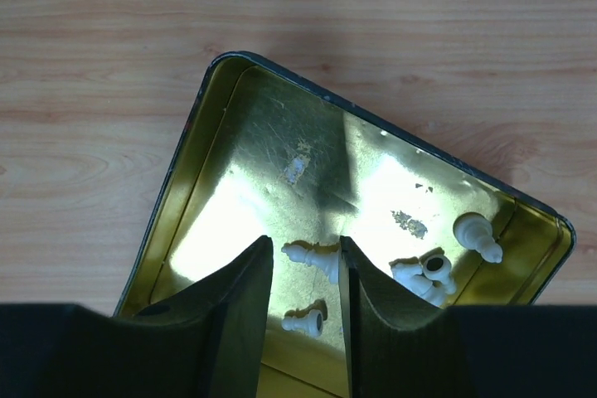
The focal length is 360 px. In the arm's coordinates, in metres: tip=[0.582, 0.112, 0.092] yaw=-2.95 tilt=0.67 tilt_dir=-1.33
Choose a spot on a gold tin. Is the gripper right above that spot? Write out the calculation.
Gold tin: pixel (294, 169)
Going straight down, the gripper lands at: (313, 211)
Offset right in the image: about -0.010 m
Offset up in the image: about 0.023 m
Image right, in the arm's axes = (cos(yaw), sin(yaw)) = (cos(-2.95), sin(-2.95)) = (-0.982, -0.190)
Image up, in the arm's axes = (-sin(yaw), cos(yaw)) = (0.190, -0.982)
Move = offset right * image right + offset up * image up = -0.010 * (-0.982, -0.190) + 0.023 * (0.190, -0.982) = (0.014, -0.021) m
New position = tip + move = (0.582, 0.112) + (0.014, -0.021) = (0.596, 0.091) m
Length of the move = sqrt(0.014^2 + (-0.021)^2) = 0.025 m
Lined up (within 0.02 m)? 0.025 >= 0.02, so no
